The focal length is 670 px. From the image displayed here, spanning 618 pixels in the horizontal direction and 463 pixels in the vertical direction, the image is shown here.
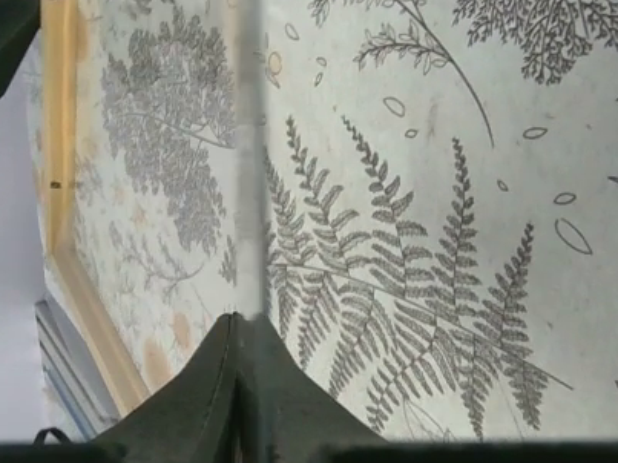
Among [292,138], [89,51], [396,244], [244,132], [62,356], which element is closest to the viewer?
[396,244]

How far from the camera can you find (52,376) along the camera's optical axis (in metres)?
0.64

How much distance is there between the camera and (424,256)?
0.18 metres

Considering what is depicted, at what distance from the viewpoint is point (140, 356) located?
1.302 feet

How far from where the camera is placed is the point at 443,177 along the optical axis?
17.1 cm

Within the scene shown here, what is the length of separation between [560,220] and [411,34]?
0.06 m

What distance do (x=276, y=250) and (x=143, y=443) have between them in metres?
0.17

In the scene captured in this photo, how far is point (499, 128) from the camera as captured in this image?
0.15 m

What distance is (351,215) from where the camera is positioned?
204 mm

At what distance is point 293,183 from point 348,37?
0.181 ft

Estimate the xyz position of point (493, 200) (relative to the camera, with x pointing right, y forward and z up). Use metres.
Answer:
(0.043, 0.160, 0.007)

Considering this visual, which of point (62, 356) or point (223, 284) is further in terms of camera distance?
point (62, 356)

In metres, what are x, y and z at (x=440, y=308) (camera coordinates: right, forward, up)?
(0.035, 0.181, -0.021)

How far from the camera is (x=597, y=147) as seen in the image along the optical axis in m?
0.14

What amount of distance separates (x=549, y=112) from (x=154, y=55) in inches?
8.09

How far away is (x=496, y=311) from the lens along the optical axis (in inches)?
6.51

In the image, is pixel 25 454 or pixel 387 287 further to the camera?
pixel 387 287

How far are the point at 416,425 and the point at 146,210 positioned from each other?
0.653 feet

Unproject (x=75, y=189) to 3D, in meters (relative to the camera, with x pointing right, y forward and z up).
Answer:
(-0.161, 0.446, 0.029)

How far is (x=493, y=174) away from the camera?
15.9cm

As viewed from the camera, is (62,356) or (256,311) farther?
(62,356)

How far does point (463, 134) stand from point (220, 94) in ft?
0.40

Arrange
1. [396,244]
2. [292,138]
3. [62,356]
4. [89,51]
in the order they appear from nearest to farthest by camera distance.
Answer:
[396,244], [292,138], [89,51], [62,356]
